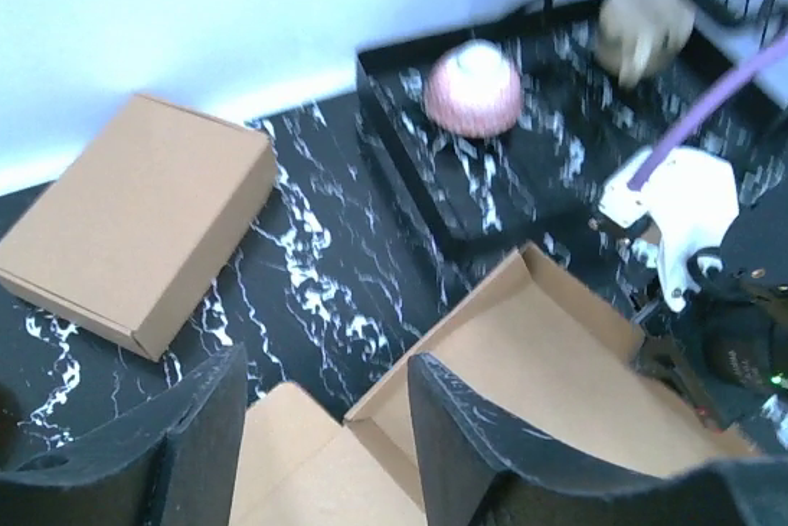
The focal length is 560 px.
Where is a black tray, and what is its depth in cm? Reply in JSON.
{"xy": [581, 120], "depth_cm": 68.9}
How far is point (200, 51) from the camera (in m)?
0.634
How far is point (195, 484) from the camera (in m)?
0.093
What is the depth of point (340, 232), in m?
0.618
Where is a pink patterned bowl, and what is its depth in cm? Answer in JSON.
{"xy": [471, 97], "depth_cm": 62.6}
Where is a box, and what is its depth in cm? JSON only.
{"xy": [120, 250], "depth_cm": 54.1}
